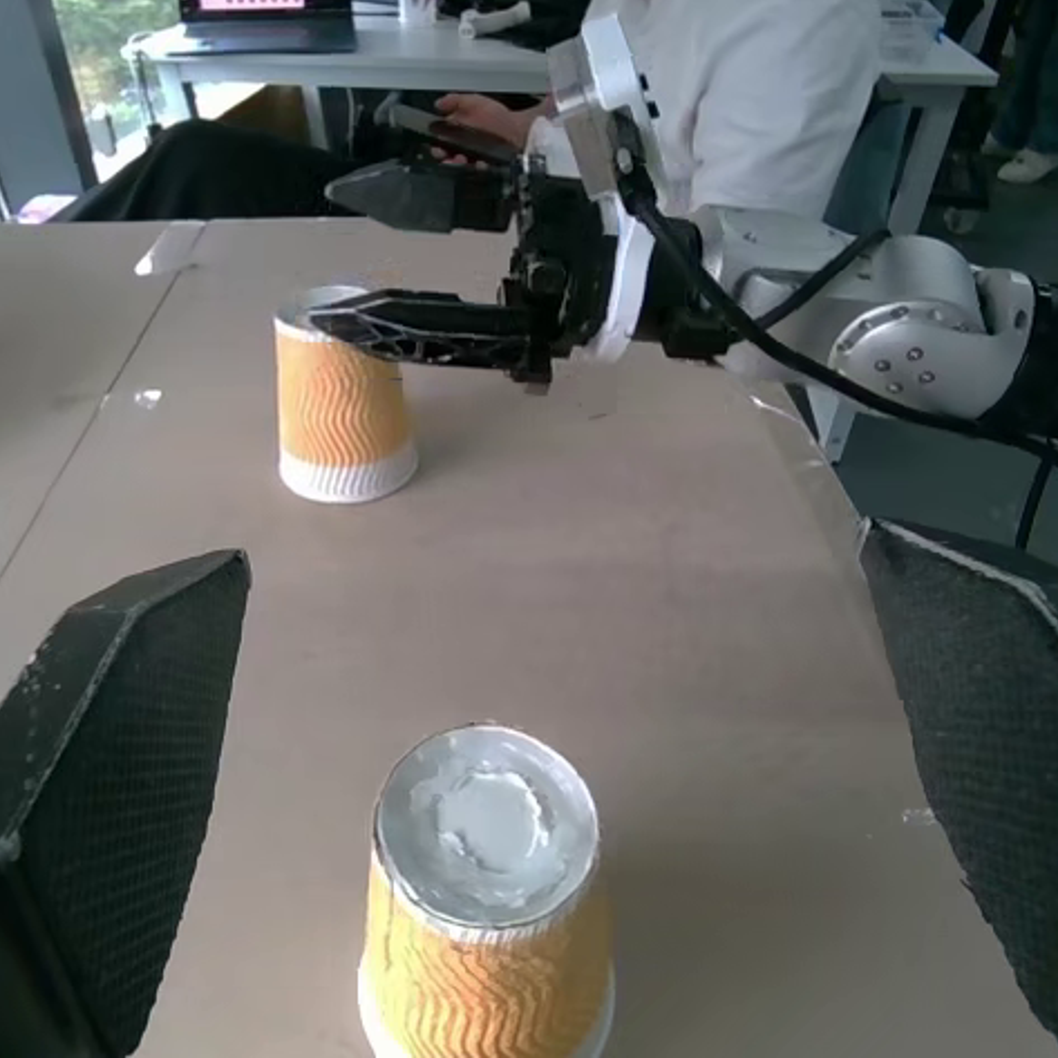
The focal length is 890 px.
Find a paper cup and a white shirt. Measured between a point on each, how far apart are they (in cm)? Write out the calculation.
Paper cup: pixel (347, 448), depth ≈ 40.2 cm
White shirt: pixel (759, 72), depth ≈ 82.2 cm
Gap in the image plane ≈ 50.9 cm
Depth gap = 82.2 − 40.2 = 42.0 cm
Total distance = √(gap in the image plane² + depth gap²) = √(50.9² + 42.0²) = 66.0 cm
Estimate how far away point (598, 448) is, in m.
0.45
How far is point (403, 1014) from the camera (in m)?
0.22
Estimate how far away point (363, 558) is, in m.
0.39
